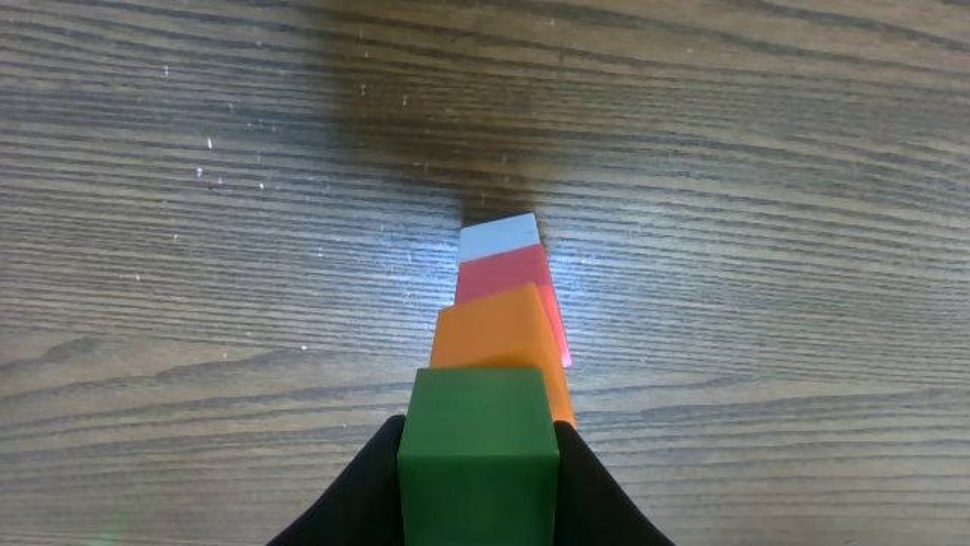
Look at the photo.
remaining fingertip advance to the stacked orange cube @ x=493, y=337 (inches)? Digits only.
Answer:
0.6
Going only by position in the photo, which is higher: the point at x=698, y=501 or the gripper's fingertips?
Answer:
the gripper's fingertips
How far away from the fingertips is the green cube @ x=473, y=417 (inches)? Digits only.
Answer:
0.6
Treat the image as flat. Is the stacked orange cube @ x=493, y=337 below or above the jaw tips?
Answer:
above
